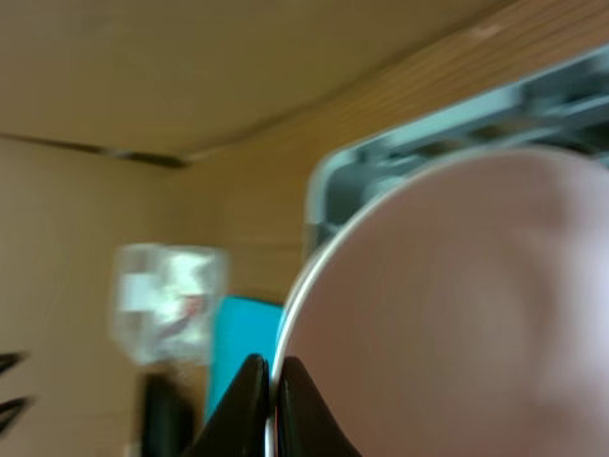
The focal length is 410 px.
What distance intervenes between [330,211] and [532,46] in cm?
16.1

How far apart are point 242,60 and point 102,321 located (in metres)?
0.897

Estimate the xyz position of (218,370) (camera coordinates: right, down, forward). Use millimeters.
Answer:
(-128, 209, 600)

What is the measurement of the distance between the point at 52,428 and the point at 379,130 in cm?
108.1

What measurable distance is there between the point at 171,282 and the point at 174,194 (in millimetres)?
243

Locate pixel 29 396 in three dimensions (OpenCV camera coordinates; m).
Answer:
(-0.663, 0.406, 0.936)

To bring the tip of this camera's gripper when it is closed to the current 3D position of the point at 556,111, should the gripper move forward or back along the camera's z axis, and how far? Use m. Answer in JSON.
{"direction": "forward", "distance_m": 0.070}

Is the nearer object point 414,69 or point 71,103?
point 414,69

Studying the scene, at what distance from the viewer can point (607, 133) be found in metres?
0.191

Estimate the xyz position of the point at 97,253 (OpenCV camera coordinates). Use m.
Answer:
(-0.541, 0.065, 1.030)

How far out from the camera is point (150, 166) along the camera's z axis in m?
1.118

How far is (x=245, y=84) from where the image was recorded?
0.438 m

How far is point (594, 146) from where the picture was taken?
203 millimetres

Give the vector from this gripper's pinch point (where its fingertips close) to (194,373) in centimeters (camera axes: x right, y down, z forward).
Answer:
(-18.1, 21.4, 59.7)

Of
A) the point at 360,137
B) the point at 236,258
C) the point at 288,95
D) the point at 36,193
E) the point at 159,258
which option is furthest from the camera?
the point at 36,193

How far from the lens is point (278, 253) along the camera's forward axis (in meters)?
0.501

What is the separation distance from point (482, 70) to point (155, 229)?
2.988 ft

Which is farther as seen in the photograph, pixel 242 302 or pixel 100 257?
pixel 100 257

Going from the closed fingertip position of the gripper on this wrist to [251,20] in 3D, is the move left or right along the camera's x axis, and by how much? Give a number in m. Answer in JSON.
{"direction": "left", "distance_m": 0.033}

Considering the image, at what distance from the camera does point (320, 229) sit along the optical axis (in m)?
0.263

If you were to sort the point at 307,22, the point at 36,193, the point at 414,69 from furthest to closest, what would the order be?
the point at 36,193 > the point at 414,69 > the point at 307,22

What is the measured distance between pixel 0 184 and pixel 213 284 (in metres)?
0.662

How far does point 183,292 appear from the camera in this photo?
2.283ft

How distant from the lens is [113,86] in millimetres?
463

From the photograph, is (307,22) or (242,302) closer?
(307,22)

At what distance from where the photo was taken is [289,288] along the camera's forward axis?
1.541 ft

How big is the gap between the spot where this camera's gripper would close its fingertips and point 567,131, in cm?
16.9
